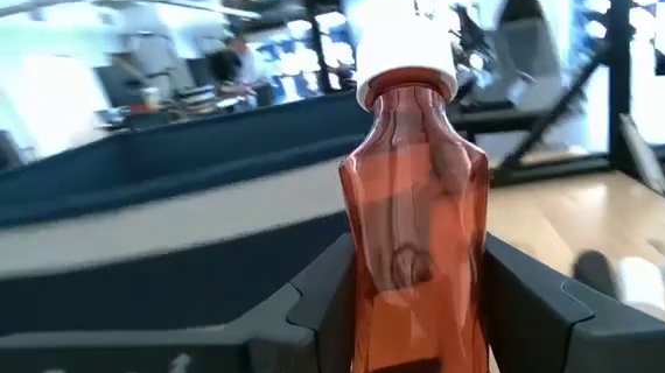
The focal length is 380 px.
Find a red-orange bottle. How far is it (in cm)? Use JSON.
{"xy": [413, 174], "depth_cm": 8.4}
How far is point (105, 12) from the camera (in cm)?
394.7
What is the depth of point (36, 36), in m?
3.56
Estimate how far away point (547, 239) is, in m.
0.54
